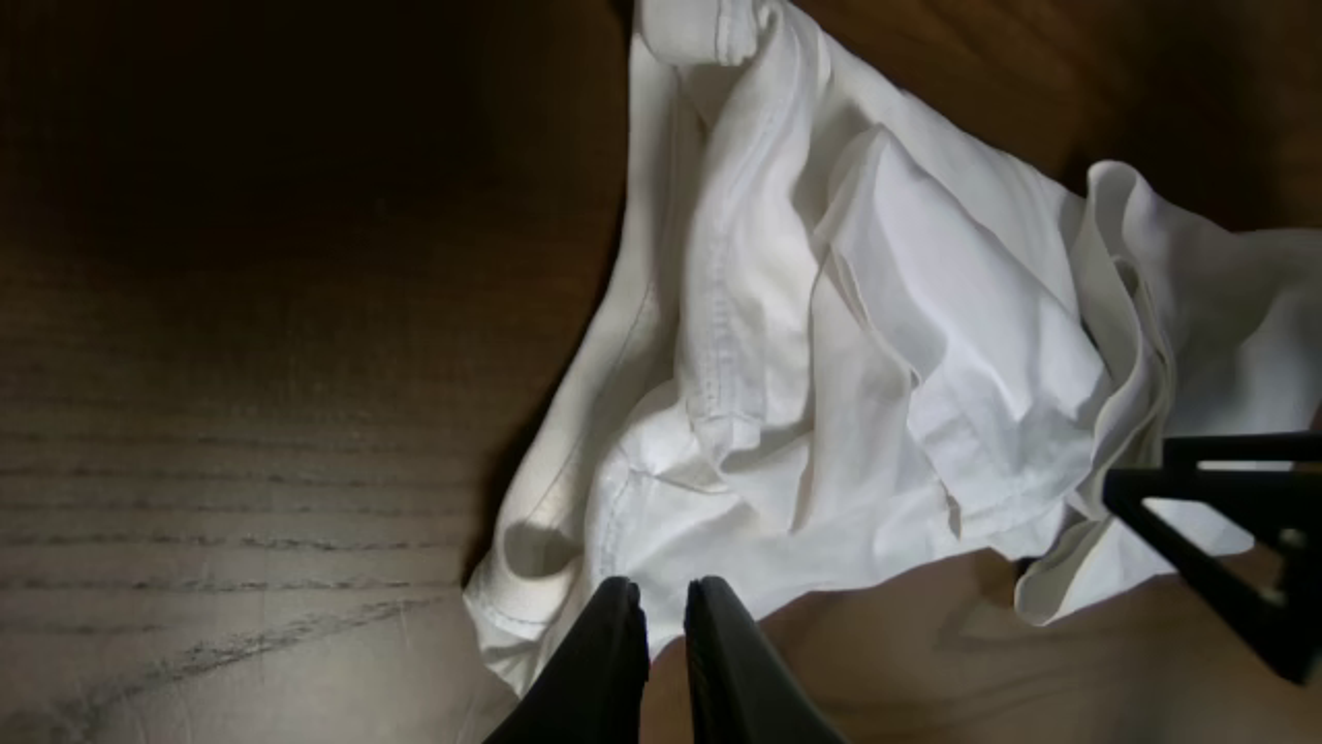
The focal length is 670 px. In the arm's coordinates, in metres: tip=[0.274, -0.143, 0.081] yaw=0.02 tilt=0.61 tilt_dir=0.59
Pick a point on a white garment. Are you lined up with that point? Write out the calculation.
White garment: at (905, 337)
Spot straight below the gripper: (482, 457)
Error right in the picture: about 0.116 m
Error up in the picture: about 0.030 m
Picture right, in the arm's axes = (cos(yaw), sin(yaw)) = (cos(0.02), sin(0.02)) = (1.000, 0.020)
Picture up, in the arm's axes = (-sin(yaw), cos(yaw)) = (-0.020, 1.000)
Move = error right * picture right + error up * picture up = 0.116 * (1.000, 0.020) + 0.030 * (-0.020, 1.000) = (0.115, 0.032) m
Goal = tip + move = (0.274, -0.143) + (0.115, 0.032) = (0.389, -0.111) m
Length of the move = sqrt(0.115^2 + 0.032^2) = 0.119 m
Lined up (within 0.02 m)? 0.119 >= 0.02, so no
